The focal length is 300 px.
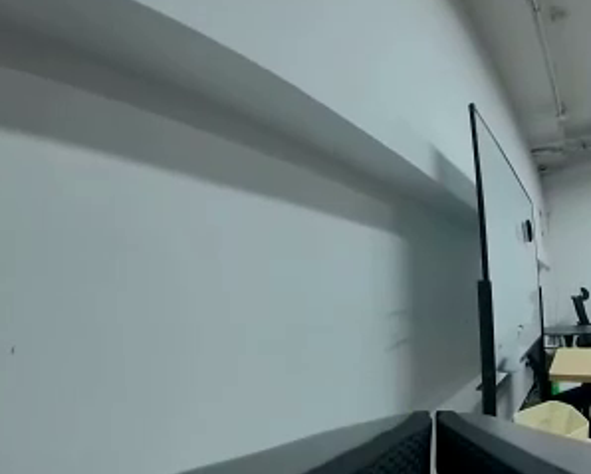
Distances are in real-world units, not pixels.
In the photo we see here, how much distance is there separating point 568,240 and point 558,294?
847mm

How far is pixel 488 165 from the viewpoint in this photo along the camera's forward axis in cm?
82.5

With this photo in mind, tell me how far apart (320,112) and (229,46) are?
22.3 centimetres

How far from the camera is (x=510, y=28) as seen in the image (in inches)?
68.21

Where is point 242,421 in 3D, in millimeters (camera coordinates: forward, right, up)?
(558, -125, -350)

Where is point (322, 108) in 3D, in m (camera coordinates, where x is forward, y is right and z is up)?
(0.610, 0.042, 0.264)

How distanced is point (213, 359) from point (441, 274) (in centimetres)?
96.5

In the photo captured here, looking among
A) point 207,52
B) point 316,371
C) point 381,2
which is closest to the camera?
point 207,52

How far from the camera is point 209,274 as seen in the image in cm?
58.2

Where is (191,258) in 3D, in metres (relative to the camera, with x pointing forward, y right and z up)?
(0.568, -0.186, -0.037)

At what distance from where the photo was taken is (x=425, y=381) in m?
0.964

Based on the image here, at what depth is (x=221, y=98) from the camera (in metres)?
0.607

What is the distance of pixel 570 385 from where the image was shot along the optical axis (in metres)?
1.277

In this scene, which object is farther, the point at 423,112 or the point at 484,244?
the point at 423,112

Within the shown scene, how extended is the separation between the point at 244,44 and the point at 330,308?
0.587m

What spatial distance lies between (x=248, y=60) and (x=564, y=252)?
4.633m

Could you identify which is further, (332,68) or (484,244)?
(484,244)

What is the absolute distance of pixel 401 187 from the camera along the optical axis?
0.979m

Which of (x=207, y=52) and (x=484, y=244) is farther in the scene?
(x=484, y=244)

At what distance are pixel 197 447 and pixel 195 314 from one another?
0.769 feet

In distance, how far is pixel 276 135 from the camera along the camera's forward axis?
2.351 ft

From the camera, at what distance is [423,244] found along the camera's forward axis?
108.3cm

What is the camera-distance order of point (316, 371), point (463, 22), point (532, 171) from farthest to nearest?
point (532, 171)
point (463, 22)
point (316, 371)
